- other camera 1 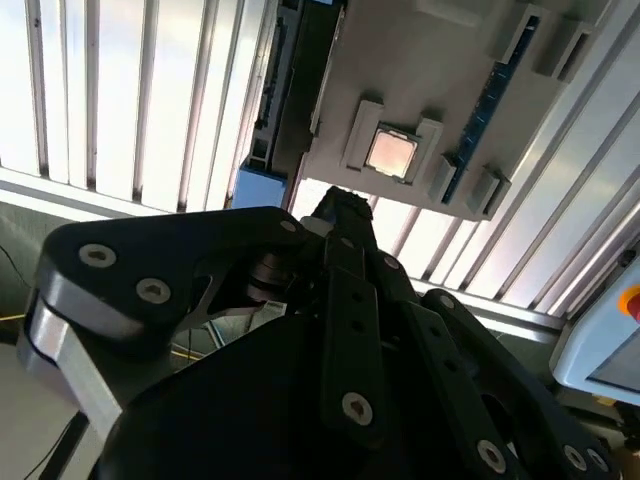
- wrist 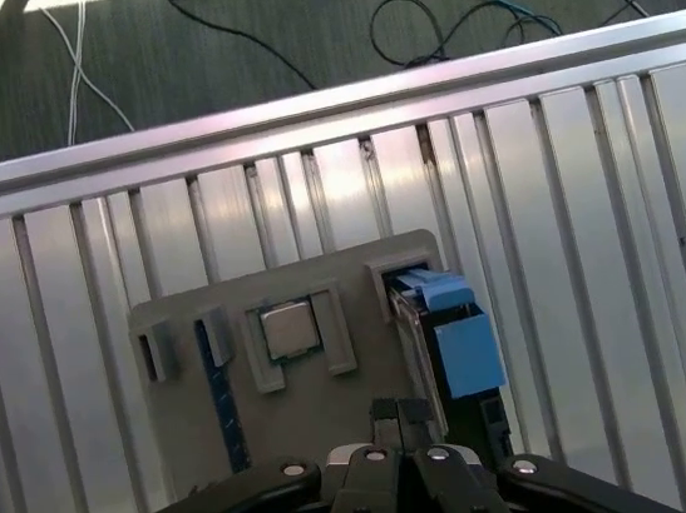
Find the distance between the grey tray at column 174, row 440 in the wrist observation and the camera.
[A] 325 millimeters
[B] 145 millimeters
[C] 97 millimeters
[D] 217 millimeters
[A] 325 millimeters
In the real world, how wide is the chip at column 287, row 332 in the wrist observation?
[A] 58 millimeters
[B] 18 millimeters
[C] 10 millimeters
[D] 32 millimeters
[D] 32 millimeters
